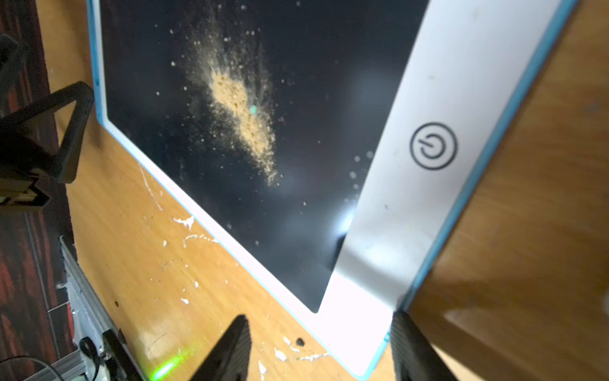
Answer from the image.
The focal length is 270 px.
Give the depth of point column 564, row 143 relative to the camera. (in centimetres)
6.2 cm

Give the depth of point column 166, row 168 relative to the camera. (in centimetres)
18.7 cm

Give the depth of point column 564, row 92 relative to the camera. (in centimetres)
5.9 cm

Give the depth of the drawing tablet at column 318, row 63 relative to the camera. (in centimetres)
9.3 cm

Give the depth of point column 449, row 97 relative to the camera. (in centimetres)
7.2 cm

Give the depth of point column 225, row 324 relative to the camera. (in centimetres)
18.8 cm

